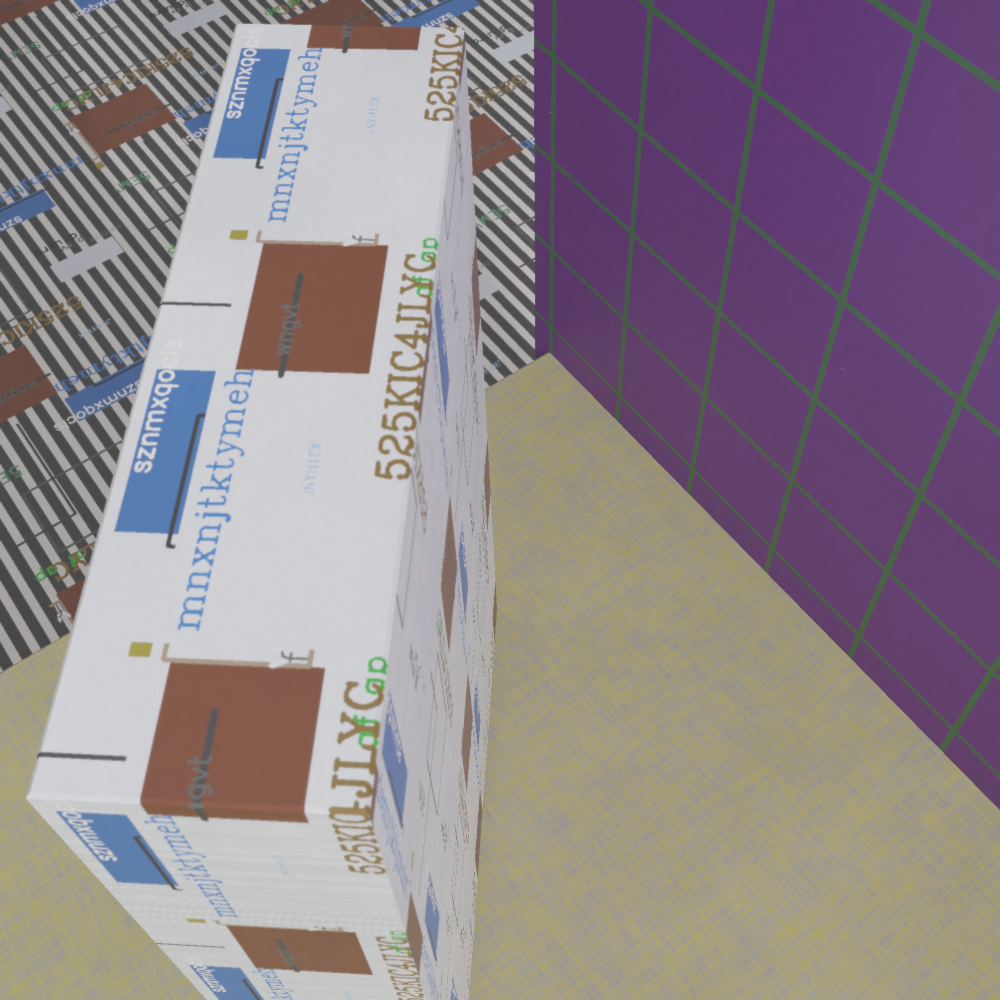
The surface at 246,318 is at a depth of 11 inches.
The surface at 456,831 and the box near 299,547 are 7 inches apart.
The camera sees the box near 299,547 at a depth of 9 inches.
A straight line from the surface at 402,523 to the surface at 503,589 would be 13 inches long.
Between the surface at 255,368 and the surface at 958,723, the more distant from the lens is the surface at 958,723.
The surface at 456,831 is farther from the camera than the surface at 108,746 by 7 inches.
